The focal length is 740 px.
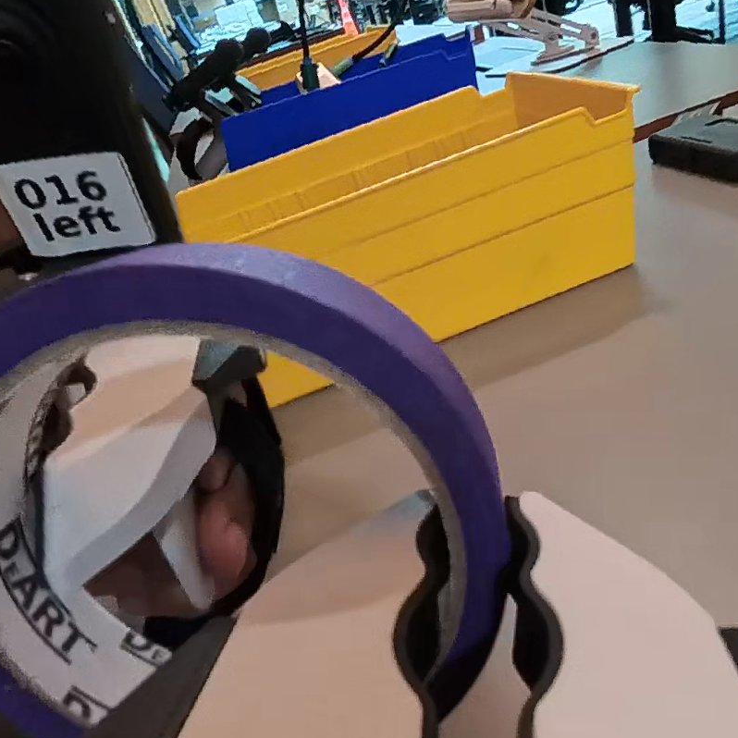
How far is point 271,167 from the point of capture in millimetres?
636

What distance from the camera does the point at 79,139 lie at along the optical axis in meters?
0.242

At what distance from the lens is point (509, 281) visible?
48.5 centimetres

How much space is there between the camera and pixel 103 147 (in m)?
0.244

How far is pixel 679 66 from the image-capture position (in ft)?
3.174

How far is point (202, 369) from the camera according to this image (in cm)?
18.2

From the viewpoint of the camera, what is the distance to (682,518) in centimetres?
27.0
